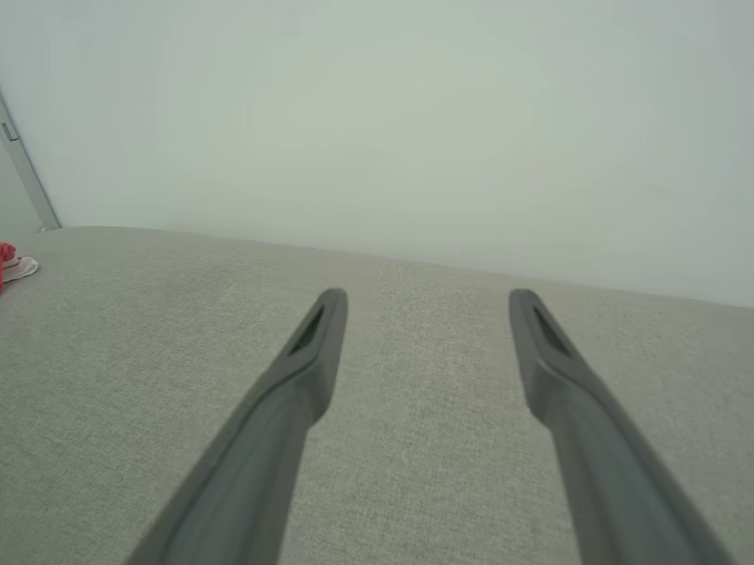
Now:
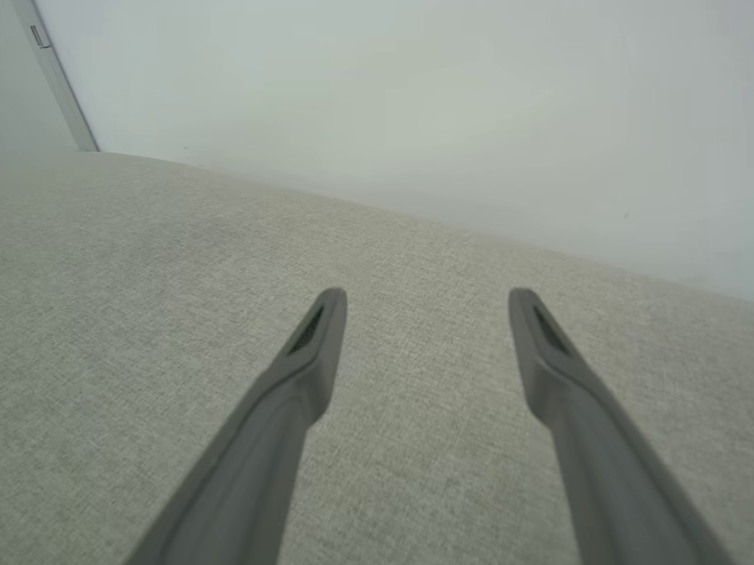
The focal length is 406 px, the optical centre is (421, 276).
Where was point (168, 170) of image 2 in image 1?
[159, 236]
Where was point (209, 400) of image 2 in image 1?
[246, 351]
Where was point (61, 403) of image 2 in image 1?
[160, 363]
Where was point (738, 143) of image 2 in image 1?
[547, 187]
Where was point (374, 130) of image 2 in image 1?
[312, 194]
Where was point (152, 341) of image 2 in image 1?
[201, 331]
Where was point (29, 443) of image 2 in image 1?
[149, 381]
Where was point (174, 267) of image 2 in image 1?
[198, 293]
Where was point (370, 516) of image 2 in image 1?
[340, 380]
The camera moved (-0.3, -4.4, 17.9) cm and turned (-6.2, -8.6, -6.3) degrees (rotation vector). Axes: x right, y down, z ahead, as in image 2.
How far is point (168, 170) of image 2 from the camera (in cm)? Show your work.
In image 1: (159, 236)
Lens distortion: small
Without the rotation = (159, 236) rotated by (6.2, 8.6, 6.3) degrees = (242, 172)
Parallax in x = 242 - 168 = 74 px
Pixels from centre = 242 - 421 = -179 px
Depth = (focal length * move right - pixels from centre * move ahead) / parallax = (406 * (-0.3) - (-179) * 17.9) / 74 = (-121.8 - (-3204.1)) / 74 = 3082.3 / 74 = 41.7 cm
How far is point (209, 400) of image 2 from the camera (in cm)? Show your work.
In image 1: (246, 351)
Lens distortion: small
Without the rotation = (246, 351) rotated by (6.2, 8.6, 6.3) degrees = (312, 289)
Parallax in y = 289 - 400 = -111 px
Pixels from centre = 289 - 276 = 13 px
Depth = (focal length * move down - pixels from centre * move ahead) / parallax = (406 * (-4.4) - 13 * 17.9) / (-111) = (-1786.4 - 232.7) / (-111) = -2019.1 / (-111) = 18.2 cm
